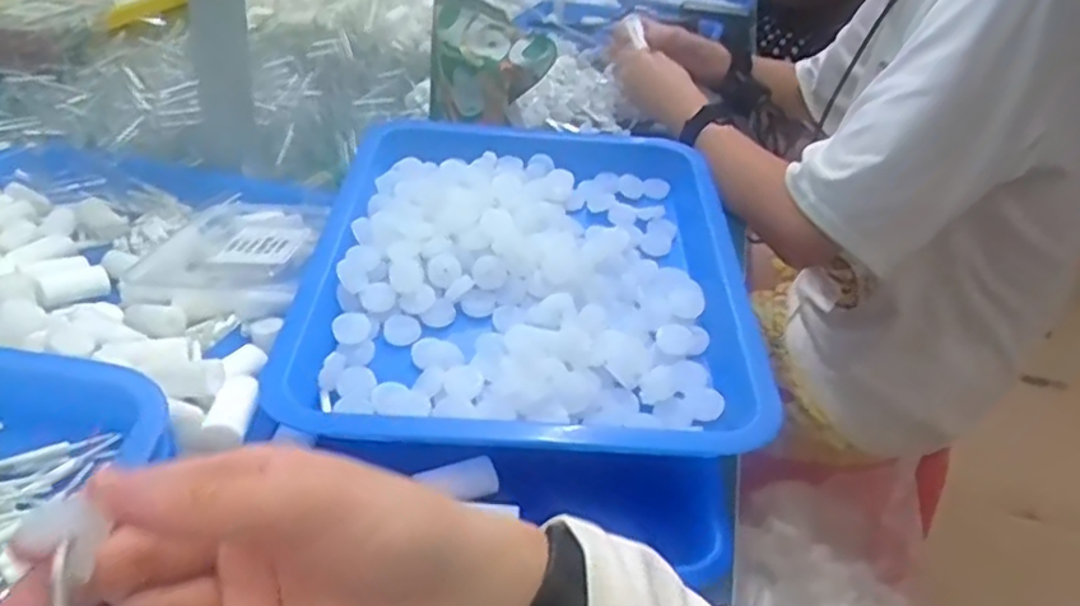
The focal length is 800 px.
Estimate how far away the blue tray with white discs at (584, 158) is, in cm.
51.7
